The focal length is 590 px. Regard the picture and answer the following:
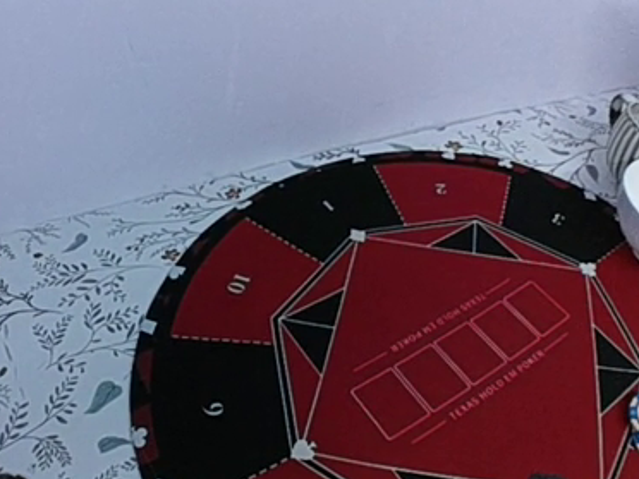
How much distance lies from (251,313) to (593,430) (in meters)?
0.266

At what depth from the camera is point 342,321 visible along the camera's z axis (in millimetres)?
435

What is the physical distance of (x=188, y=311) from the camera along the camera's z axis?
0.440 meters

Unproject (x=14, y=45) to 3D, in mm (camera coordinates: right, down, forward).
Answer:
(-237, -151, 397)

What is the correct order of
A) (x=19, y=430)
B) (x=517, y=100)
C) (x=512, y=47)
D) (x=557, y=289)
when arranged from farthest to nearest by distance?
(x=517, y=100) > (x=512, y=47) > (x=557, y=289) > (x=19, y=430)

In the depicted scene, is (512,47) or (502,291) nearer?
(502,291)

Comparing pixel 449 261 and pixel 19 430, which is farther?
pixel 449 261

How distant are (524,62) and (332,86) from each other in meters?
0.240

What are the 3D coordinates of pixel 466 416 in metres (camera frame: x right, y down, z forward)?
(0.101, 0.120, 0.379)

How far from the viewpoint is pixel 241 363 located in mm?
407

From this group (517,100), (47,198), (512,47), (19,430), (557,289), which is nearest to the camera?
(19,430)

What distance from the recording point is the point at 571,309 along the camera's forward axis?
44.4cm

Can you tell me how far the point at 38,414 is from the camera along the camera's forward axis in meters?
0.370

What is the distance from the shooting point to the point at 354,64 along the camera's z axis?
537mm

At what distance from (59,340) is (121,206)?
157 mm

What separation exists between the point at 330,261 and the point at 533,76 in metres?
0.355

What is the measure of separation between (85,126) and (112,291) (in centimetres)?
14.4

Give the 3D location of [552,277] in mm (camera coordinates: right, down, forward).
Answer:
(197, 33, 469)

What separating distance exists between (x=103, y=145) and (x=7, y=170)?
91mm

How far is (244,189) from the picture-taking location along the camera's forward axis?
0.545 m

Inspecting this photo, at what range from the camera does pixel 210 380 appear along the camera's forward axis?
39.7 centimetres

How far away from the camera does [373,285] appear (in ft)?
1.514
